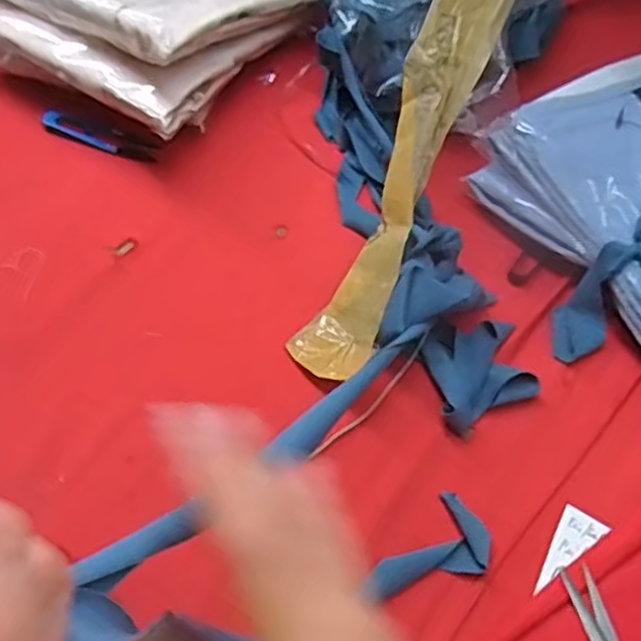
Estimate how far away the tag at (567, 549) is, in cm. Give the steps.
Edges: (579, 509), (536, 595)
Physical size ≈ 6.2 cm
Size in pixels = sqrt((579 - 536)^2 + (595 - 509)^2) = 96 px
Focal length ≈ 710 px
Depth = focal length * physical size / size in pixels = 710 * 6.2 / 96 = 45.9 cm
